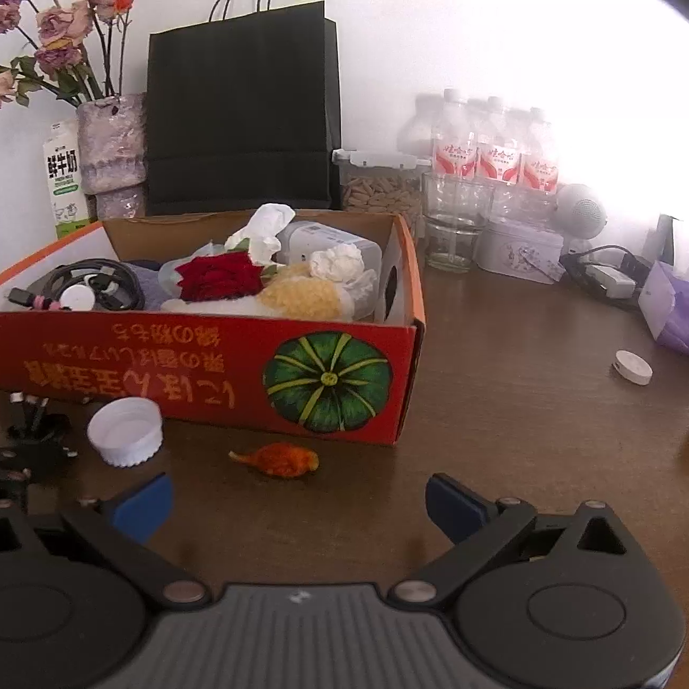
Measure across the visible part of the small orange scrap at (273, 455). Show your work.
Physical span: about 1.5 cm
Opposite edges: (271, 475), (275, 443)
Span in pixels = sqrt((275 - 271)^2 + (475 - 443)^2) = 32 px
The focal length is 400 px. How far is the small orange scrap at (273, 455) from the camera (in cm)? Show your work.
Depth = focal length * physical span / span in pixels = 400 * 1.5 / 32 = 18.8 cm
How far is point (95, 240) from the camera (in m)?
0.374
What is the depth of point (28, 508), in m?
0.162
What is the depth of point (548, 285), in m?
0.402
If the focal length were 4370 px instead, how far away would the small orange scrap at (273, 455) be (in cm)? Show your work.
Depth = focal length * physical span / span in pixels = 4370 * 1.5 / 32 = 204.8 cm
